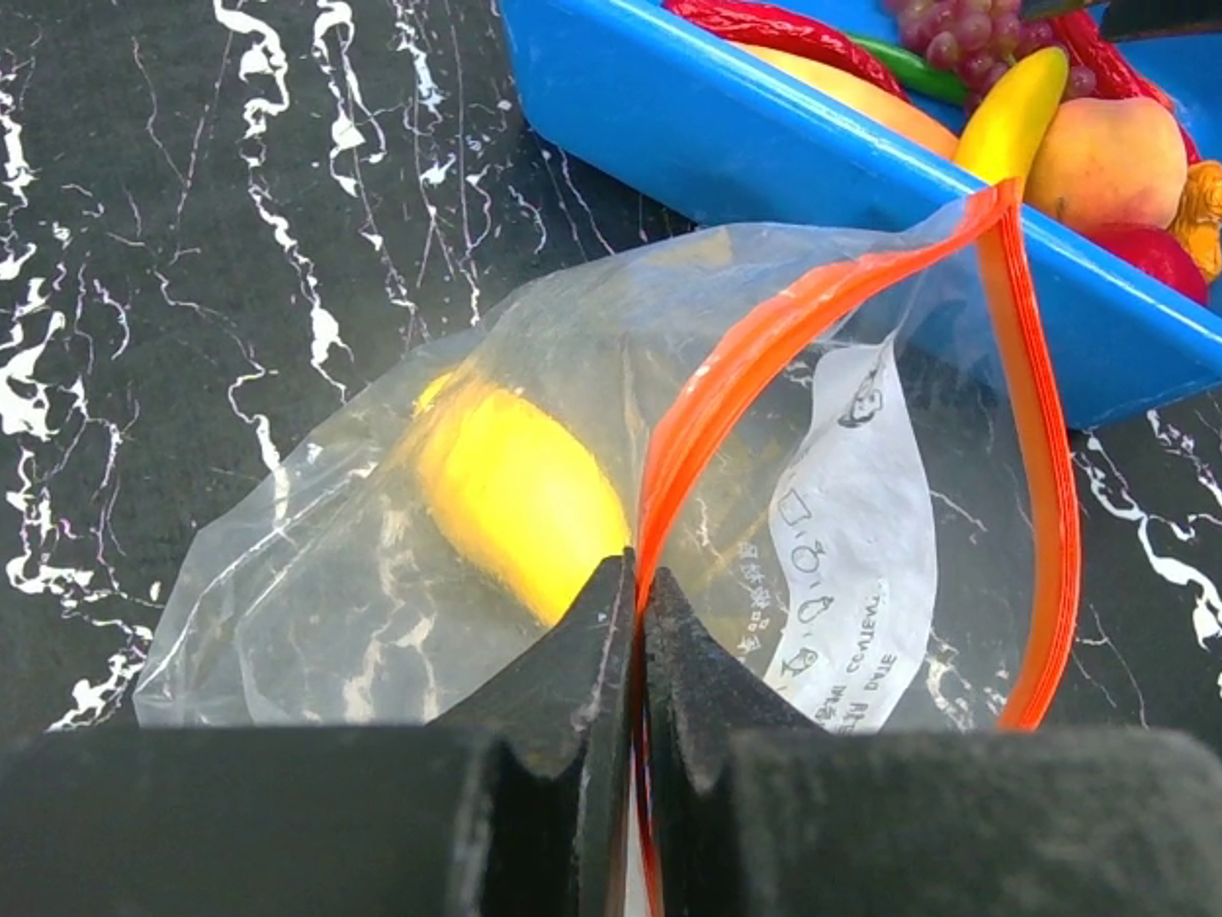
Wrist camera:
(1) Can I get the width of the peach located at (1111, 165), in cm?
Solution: 6.9
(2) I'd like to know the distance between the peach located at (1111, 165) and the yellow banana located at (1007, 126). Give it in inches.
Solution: 2.1
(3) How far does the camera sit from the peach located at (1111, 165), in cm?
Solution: 39.1
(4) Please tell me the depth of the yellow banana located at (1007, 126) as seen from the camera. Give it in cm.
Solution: 38.9
